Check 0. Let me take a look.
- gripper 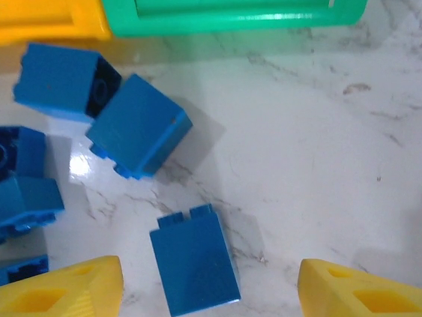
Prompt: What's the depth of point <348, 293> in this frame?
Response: 7 cm

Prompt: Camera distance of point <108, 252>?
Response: 16 cm

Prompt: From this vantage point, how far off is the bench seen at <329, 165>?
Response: 16 cm

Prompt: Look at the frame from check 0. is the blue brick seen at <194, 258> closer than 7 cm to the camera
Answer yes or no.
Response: No

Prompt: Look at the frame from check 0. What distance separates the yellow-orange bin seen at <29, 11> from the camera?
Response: 14 cm

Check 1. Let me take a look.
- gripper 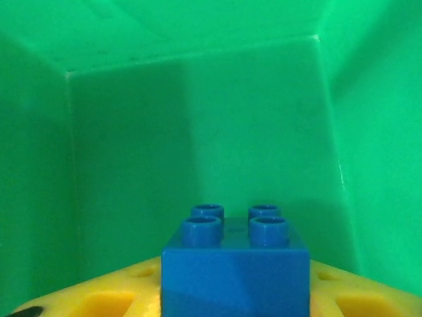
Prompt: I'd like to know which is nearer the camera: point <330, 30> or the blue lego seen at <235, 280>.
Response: The blue lego seen at <235, 280>

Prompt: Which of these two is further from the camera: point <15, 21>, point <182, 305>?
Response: Point <15, 21>

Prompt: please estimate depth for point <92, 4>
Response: 9 cm

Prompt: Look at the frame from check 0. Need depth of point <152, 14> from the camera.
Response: 14 cm

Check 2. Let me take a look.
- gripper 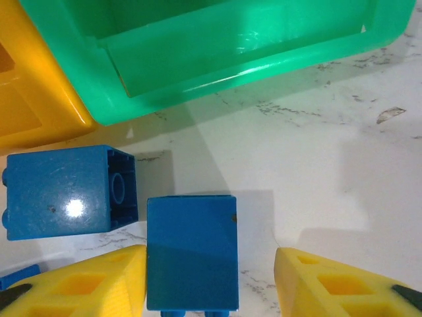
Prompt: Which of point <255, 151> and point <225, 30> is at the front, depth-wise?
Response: Point <225, 30>

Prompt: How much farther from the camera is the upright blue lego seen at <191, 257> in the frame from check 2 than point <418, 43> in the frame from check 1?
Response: 3 cm

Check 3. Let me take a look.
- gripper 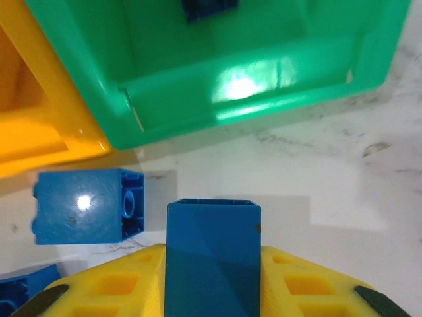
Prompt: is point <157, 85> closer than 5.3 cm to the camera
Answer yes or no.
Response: No

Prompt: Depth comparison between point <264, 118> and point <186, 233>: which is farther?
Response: Point <264, 118>

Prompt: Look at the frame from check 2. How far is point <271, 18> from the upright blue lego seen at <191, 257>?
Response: 8 cm

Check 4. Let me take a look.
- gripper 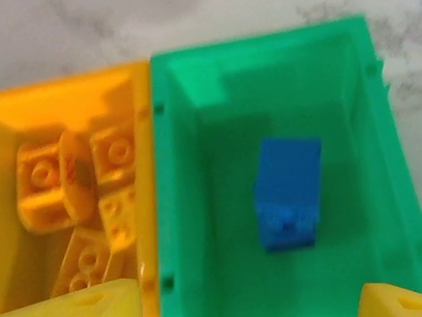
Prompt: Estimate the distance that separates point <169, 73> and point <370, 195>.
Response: 14 cm

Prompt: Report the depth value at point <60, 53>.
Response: 36 cm

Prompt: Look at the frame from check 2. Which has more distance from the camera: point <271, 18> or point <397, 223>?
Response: Point <397, 223>

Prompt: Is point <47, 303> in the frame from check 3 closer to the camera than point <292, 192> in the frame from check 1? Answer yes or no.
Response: Yes

